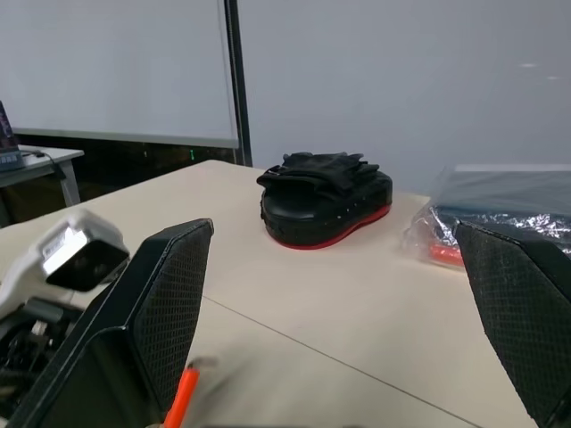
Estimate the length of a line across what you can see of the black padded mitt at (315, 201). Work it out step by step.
True span ≈ 19.5 cm
Edge pixels: (260, 201), (392, 201)
Apparent span = 392 - 260 = 132 px
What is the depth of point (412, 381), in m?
0.257
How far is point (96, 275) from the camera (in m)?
0.198
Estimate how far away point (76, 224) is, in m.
0.188
